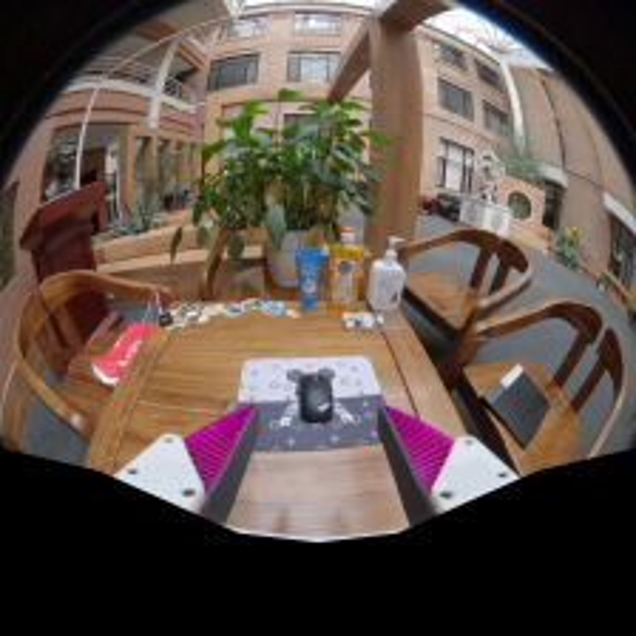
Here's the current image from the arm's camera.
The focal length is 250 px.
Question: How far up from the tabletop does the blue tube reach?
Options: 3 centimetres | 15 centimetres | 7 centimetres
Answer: 15 centimetres

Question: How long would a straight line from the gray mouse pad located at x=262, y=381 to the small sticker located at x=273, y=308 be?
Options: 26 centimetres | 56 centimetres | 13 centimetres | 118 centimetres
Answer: 26 centimetres

